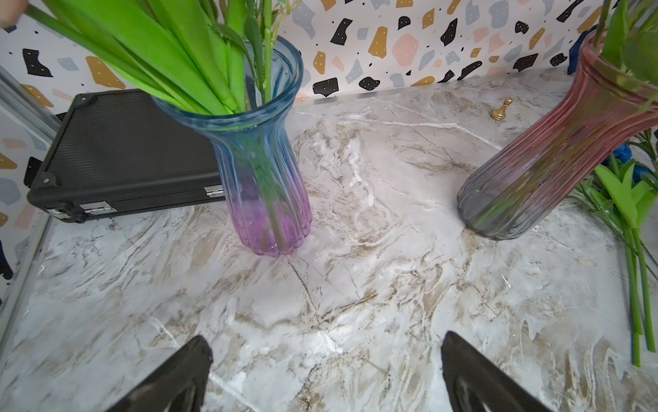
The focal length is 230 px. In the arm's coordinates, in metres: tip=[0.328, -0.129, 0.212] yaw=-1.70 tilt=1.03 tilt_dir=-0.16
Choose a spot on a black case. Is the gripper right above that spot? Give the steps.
Black case: at (125, 153)
Where the gripper would land: (317, 360)
Offset right in the picture ≈ -0.273 m
Offset up in the picture ≈ 0.229 m
Picture right, in the arm's axes = (cos(yaw), sin(yaw)) = (cos(-1.70), sin(-1.70)) = (-0.129, -0.992)
Picture up, in the arm's axes = (-sin(yaw), cos(yaw)) = (0.992, -0.129)
Move = offset right * picture right + offset up * picture up = -0.273 * (-0.129, -0.992) + 0.229 * (0.992, -0.129) = (0.262, 0.241) m
New position = tip + move = (0.328, -0.129) + (0.262, 0.241) = (0.590, 0.112) m
Distance to move = sqrt(0.262^2 + 0.241^2) = 0.356 m
Lined up (within 0.02 m)? 0.356 >= 0.02, so no
